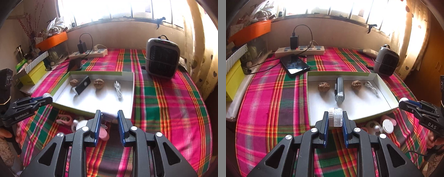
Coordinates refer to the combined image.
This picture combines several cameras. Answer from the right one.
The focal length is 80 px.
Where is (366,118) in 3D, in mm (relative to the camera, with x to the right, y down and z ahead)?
(63, 53, 157)

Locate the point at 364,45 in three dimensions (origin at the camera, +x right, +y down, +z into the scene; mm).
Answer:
(235, -369, 559)

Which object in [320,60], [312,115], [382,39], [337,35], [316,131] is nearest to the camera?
[316,131]

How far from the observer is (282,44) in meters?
0.40

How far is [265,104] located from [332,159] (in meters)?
0.20

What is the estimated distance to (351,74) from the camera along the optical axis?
0.26 meters

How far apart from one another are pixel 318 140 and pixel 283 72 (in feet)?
0.88

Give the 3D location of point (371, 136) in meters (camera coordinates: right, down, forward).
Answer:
(0.037, 0.044, 0.069)

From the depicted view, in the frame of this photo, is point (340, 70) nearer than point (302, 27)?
Yes

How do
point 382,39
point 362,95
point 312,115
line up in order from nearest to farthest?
point 312,115 < point 362,95 < point 382,39

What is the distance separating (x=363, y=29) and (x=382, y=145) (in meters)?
0.66

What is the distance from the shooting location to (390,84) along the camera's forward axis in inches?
12.86

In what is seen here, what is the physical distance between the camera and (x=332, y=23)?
15.77 inches

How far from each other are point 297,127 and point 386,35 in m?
0.87

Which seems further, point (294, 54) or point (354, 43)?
point (354, 43)

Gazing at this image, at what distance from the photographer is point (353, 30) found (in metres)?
0.46

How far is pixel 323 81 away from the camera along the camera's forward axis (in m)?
0.25

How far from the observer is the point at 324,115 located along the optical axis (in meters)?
0.11

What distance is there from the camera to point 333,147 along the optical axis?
5.25 inches

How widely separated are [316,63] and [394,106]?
1.052 feet

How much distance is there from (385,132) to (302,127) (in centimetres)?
17.2

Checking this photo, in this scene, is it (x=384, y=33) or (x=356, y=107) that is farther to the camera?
(x=384, y=33)

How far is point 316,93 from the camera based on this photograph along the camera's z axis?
0.21 m
